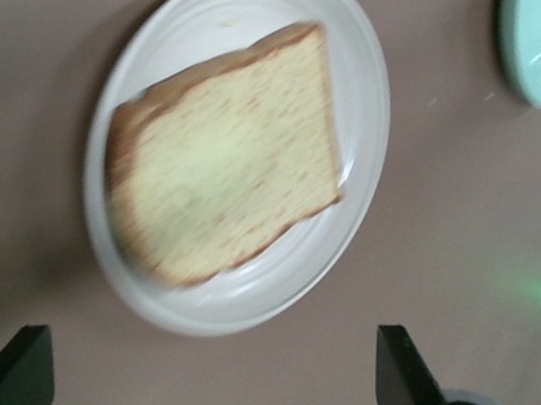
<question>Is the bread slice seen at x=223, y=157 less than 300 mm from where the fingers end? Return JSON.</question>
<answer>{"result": true}</answer>
